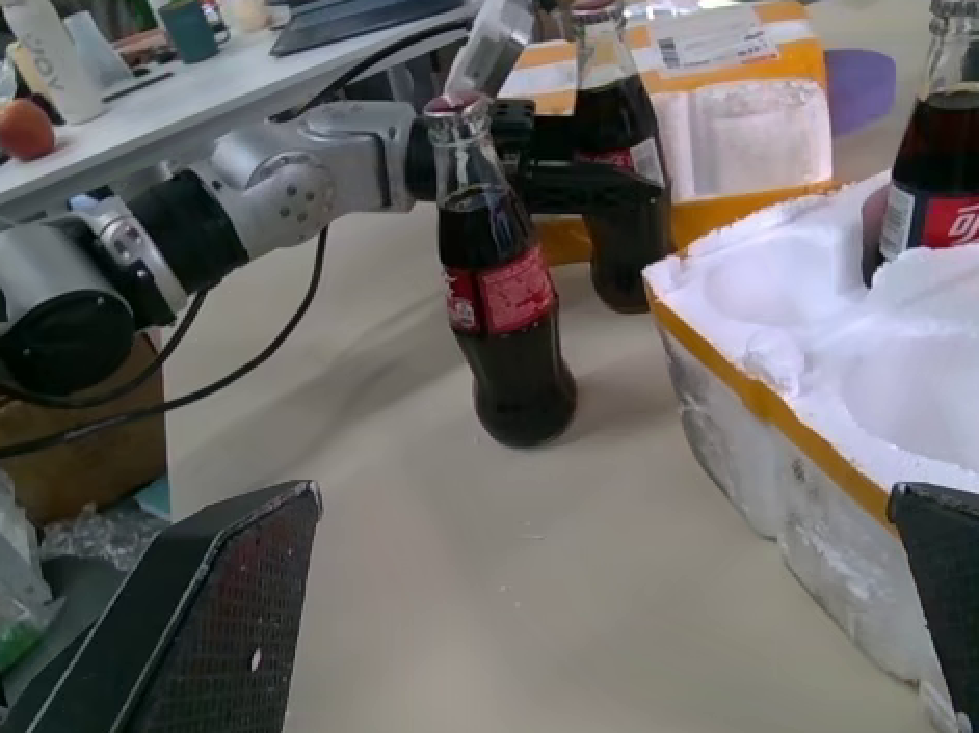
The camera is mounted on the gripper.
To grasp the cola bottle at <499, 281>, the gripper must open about 5 cm.
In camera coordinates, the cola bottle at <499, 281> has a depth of 37 cm.
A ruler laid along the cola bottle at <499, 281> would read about 17 cm.
